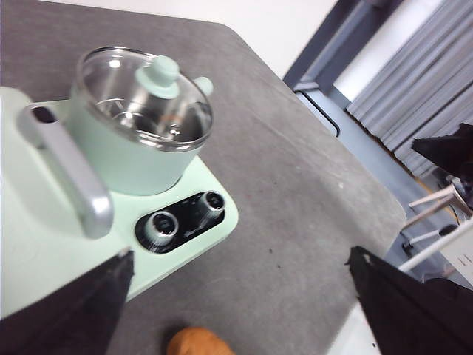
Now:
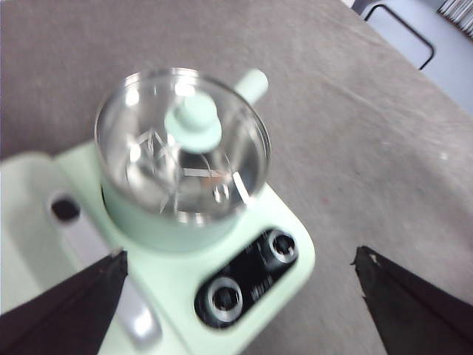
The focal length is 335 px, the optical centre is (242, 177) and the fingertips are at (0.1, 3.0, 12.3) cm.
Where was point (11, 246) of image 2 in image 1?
out of view
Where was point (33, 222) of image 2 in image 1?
[5, 133]
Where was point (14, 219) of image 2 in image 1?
out of view
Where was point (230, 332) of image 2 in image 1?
[163, 254]
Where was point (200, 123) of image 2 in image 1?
[166, 73]
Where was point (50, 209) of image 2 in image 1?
[31, 112]
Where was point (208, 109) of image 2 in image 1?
[172, 69]
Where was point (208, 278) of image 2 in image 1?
[148, 214]
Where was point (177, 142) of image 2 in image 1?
[144, 87]
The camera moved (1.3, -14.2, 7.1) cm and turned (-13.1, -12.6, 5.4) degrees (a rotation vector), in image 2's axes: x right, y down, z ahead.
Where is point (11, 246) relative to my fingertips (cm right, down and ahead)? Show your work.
Same point in image 1: out of view, so can't triangulate
Depth ~ 27.2 cm
Right of the camera ~ -18.6 cm
Down from the camera ~ 5.6 cm
From the fingertips = (right, down, depth) - fingertips = (-18.6, 5.6, 27.2) - (0.1, 3.0, 12.3) = (-18.7, 2.6, 14.9) cm
Between the fingers? no
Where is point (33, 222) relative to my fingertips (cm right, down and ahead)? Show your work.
Same point in image 1: (5, 133)
Lens distortion: small
Corrected for the turn = (5, 133) rotated by (13.1, 12.6, -5.4) degrees = (88, 80)
Shift in y = 80 - 222 = -142 px
Pixels from centre = 80 - 177 = -97 px
Depth = (focal length * move down - pixels from centre * move ahead) / shift = (335 * (-14.2) - (-97) * 7.1) / (-142) = (-4757 - (-688.7)) / (-142) = -4068.3 / (-142) = 28.7 cm
Right of the camera ~ -17.7 cm
Down from the camera ~ 3.8 cm
From the fingertips = (right, down, depth) - fingertips = (-17.7, 3.8, 28.7) - (0.1, 3.0, 12.3) = (-17.8, 0.8, 16.4) cm
Between the fingers? no
